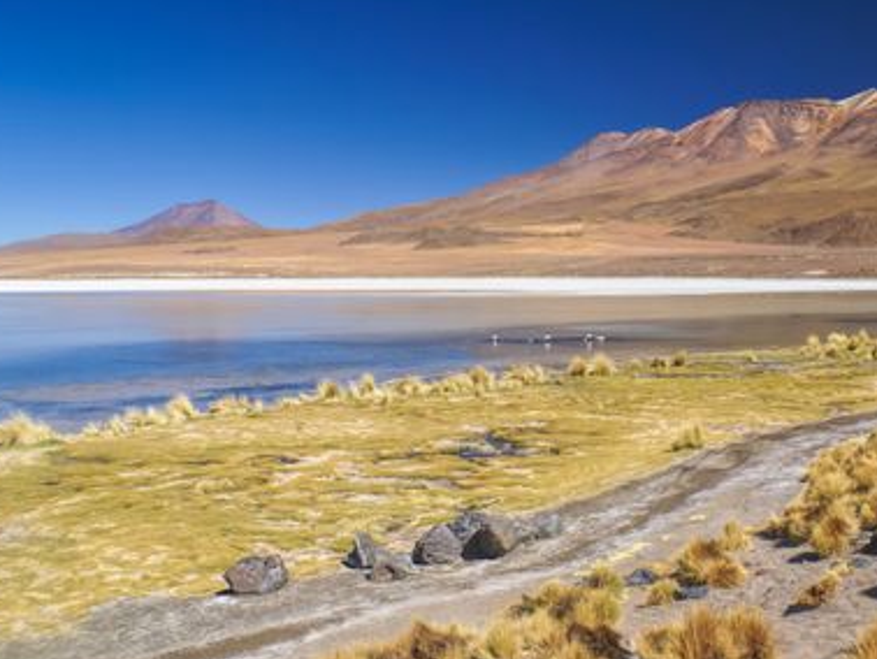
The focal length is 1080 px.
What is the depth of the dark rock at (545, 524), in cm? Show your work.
Edge pixels: (525, 526), (564, 526)
Actual size ≈ 38.2 cm
Apparent size = 564 - 525 = 39 px
Distance from the camera = focal length · actual size / apparent size = 1080 · 38.2 / 39 = 1057.8 cm
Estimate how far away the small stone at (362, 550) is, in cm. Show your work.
Edge pixels: (361, 531), (361, 569)
Actual size ≈ 34.9 cm
Apparent size = 569 - 531 = 38 px
Distance from the camera = focal length · actual size / apparent size = 1080 · 34.9 / 38 = 991.9 cm
